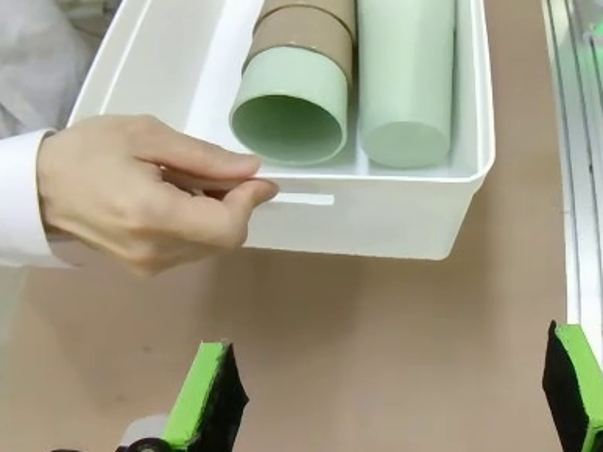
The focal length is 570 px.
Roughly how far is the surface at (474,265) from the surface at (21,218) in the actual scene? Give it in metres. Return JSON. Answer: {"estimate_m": 0.402}
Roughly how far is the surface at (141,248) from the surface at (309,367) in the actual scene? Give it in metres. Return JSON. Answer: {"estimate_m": 0.274}
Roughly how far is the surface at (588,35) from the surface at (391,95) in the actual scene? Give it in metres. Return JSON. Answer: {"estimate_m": 0.589}
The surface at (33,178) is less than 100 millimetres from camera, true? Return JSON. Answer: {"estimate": false}
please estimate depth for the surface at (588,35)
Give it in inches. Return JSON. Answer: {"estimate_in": 30.0}
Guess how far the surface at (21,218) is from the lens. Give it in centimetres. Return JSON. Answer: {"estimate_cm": 28.3}
